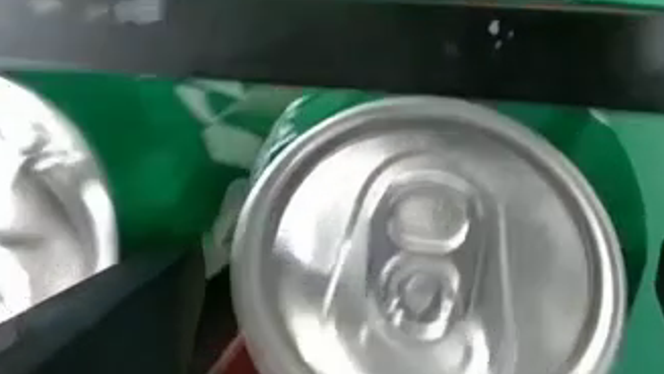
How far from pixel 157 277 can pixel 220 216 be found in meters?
0.029

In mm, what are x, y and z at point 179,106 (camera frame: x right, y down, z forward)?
(-26, -14, 114)

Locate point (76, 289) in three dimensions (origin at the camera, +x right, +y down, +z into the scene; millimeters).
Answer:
(-32, 13, 85)

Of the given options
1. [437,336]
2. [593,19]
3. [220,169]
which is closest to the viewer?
[593,19]

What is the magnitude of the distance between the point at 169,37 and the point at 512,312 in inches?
2.13

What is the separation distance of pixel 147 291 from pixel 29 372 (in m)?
0.023

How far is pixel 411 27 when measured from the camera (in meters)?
0.067

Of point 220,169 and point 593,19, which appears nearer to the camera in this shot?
point 593,19

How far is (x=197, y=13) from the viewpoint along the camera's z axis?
7.3cm

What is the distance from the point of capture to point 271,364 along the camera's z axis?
3.76 inches

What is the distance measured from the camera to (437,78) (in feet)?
0.223

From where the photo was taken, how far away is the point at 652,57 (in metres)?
0.062

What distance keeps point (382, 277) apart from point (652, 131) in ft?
0.597

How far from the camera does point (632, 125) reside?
0.232 metres

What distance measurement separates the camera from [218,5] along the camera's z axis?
72 millimetres

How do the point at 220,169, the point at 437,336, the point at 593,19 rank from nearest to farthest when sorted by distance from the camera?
the point at 593,19 < the point at 437,336 < the point at 220,169

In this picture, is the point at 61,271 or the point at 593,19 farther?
the point at 61,271

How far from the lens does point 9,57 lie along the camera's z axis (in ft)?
0.264

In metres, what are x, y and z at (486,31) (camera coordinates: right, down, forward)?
(0.016, -0.016, 0.065)

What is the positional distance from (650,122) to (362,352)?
0.183 meters

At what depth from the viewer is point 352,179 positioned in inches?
3.37

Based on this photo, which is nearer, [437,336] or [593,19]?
[593,19]

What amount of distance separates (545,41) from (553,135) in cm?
2.3
